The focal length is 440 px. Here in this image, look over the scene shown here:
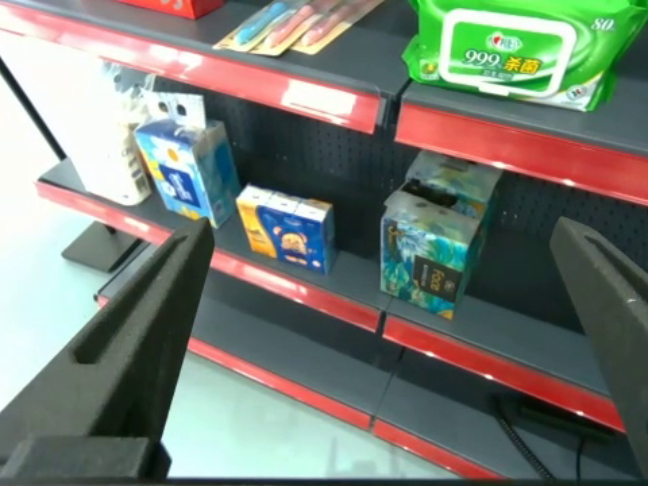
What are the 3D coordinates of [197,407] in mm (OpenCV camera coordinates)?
(-327, 429, 1163)

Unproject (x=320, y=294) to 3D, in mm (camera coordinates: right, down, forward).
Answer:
(-5, 92, 769)

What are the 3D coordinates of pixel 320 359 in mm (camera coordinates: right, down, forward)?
(-7, 280, 1052)

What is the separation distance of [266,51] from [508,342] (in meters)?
0.54

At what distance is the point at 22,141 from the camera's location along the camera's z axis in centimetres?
190.1

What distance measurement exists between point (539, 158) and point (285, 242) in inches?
17.84

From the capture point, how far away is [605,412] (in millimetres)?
611

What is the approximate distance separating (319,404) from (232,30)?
80.5cm

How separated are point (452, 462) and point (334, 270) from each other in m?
0.50

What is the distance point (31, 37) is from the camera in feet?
2.19

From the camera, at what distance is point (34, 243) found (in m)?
1.59

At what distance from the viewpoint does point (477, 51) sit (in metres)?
0.41

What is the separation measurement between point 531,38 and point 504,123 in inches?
2.92

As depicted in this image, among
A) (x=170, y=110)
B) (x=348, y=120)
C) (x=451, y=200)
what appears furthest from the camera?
(x=170, y=110)

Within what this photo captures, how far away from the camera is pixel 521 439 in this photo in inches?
35.83

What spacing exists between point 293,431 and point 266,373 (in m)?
0.18

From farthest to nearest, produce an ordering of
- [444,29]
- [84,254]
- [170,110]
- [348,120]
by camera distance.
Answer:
[84,254]
[170,110]
[348,120]
[444,29]

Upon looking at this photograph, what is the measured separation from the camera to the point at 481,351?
670mm

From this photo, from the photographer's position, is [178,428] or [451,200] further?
[178,428]

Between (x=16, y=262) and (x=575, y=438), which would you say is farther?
(x=16, y=262)

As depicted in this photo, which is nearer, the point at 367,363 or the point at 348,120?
the point at 348,120

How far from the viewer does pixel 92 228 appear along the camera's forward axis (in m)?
1.60

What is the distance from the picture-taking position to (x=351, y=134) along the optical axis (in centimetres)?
86.3
